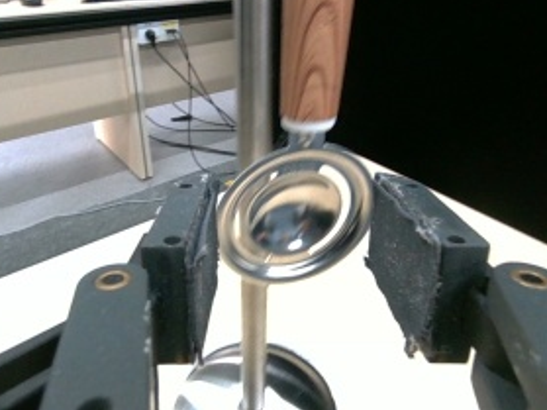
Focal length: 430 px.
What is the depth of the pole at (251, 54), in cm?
20.8
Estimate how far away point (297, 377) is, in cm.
35.6
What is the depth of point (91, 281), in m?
0.067
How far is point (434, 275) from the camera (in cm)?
7.6
